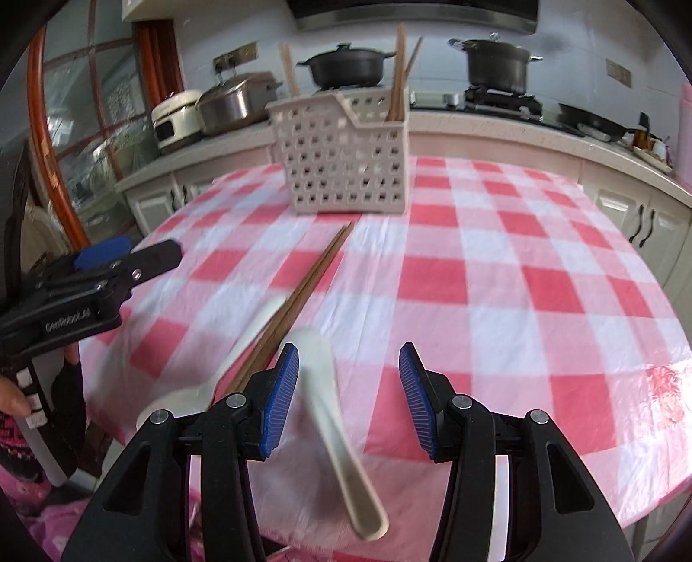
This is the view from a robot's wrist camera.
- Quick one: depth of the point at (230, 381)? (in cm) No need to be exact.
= 16
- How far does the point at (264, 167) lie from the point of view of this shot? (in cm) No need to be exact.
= 59
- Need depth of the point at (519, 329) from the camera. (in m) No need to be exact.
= 0.16
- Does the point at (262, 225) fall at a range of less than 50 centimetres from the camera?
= yes
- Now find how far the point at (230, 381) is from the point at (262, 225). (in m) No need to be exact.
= 0.22
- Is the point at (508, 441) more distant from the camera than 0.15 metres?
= no
